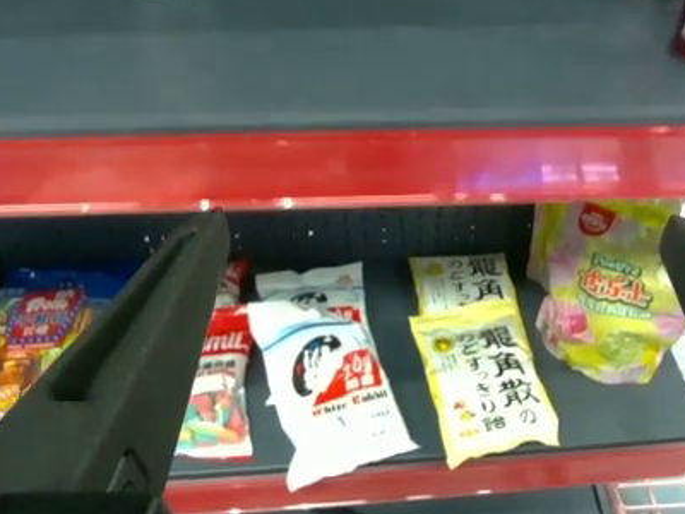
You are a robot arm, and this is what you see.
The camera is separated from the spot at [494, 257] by 72.8 cm.
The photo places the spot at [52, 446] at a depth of 7.8 cm.
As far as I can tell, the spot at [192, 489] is 58.8 cm from the camera.
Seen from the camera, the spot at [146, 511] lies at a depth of 6.8 cm.
